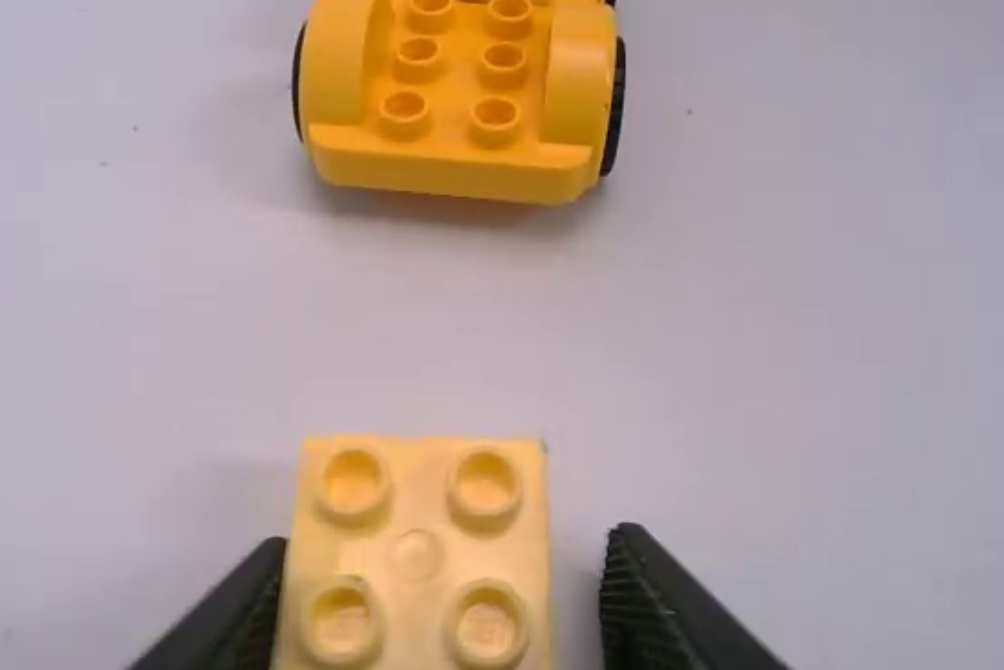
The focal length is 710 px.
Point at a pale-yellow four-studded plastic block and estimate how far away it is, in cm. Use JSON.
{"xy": [417, 654], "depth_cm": 8.0}
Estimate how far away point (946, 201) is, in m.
0.144
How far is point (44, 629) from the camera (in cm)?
10.1
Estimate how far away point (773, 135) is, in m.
0.155
